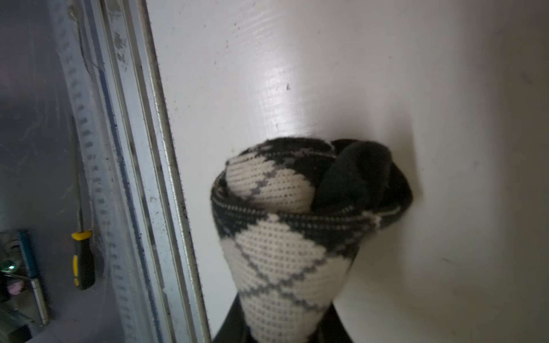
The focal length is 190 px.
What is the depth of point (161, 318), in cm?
18.4
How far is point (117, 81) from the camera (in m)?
0.16
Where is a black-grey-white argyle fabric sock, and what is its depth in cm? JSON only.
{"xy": [304, 195], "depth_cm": 6.3}
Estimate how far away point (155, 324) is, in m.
0.19
